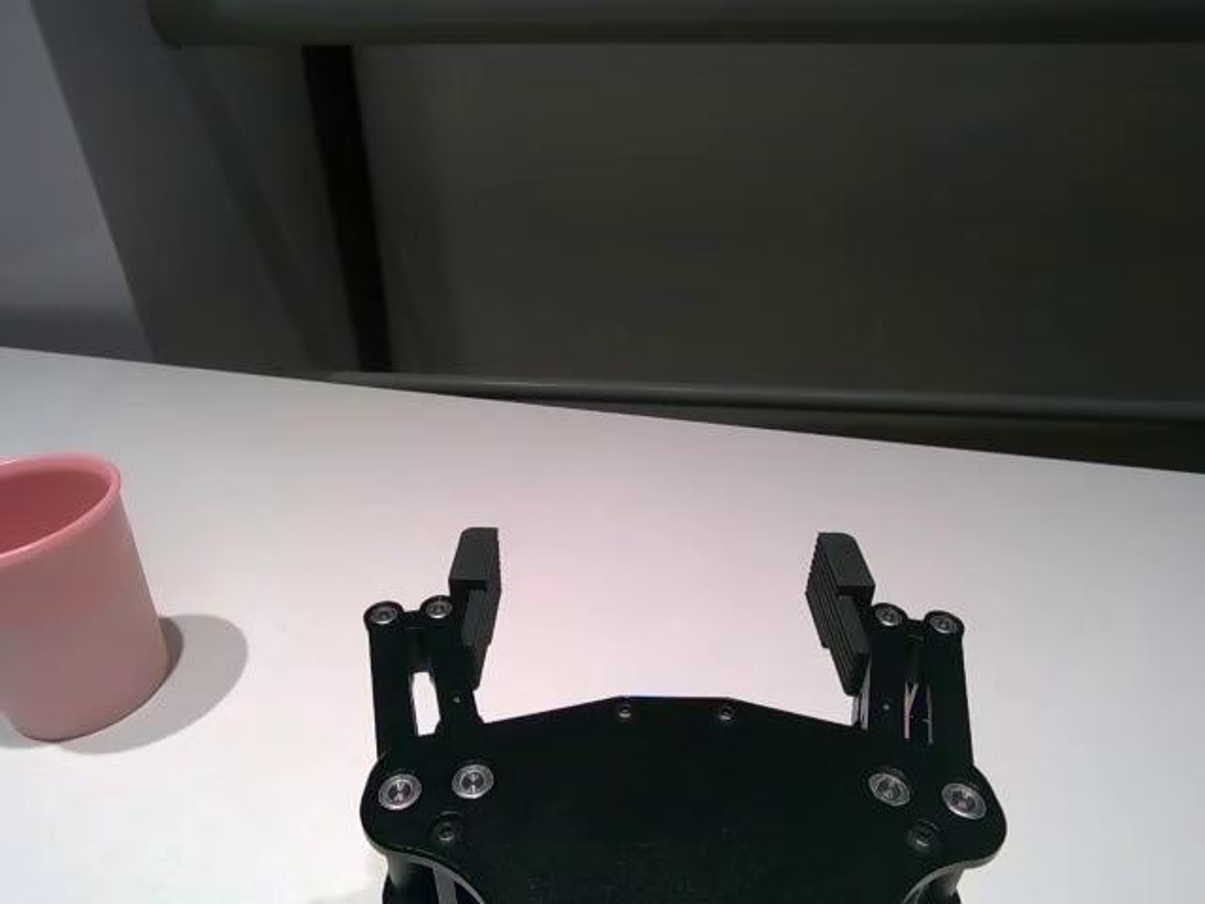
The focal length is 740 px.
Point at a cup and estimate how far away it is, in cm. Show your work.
Position in the image: (81, 635)
Edge pixels: (83, 456), (83, 733)
Apparent size = 733 - 456 = 277 px
Physical size: about 9.7 cm
Distance from the camera = focal length * physical size / apparent size = 740 * 9.7 / 277 = 25.9 cm
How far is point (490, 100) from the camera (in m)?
0.82
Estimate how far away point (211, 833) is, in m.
0.23
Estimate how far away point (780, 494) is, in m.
0.39
